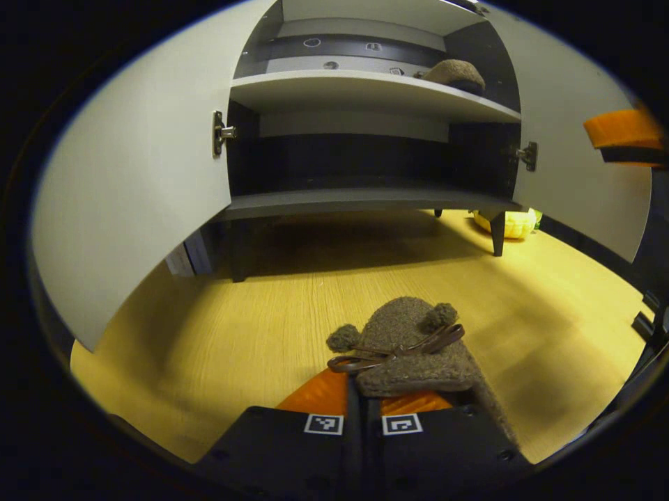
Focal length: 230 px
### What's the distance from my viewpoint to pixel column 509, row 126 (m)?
0.256 metres

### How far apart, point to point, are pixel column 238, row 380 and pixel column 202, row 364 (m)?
0.051 metres

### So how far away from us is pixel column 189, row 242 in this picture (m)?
0.322 metres

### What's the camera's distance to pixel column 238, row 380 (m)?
0.166 metres

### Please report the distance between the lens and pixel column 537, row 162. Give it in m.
0.220 metres

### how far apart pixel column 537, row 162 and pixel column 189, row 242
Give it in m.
0.599 metres

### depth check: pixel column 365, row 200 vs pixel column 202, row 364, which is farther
pixel column 365, row 200

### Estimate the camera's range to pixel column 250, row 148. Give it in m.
0.374 metres

